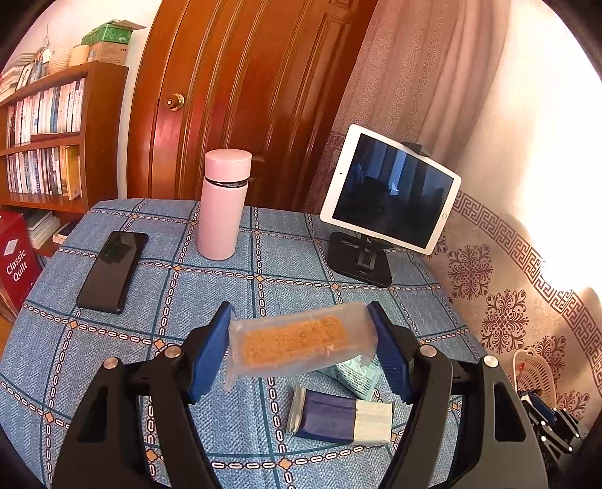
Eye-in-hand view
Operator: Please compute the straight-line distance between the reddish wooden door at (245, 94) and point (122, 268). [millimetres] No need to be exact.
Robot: 746
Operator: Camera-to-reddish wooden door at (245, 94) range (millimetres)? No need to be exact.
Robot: 706
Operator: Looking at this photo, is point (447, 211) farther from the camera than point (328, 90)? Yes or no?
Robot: no
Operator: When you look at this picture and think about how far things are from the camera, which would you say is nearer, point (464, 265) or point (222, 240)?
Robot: point (222, 240)
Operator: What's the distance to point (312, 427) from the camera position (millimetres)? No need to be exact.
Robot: 172
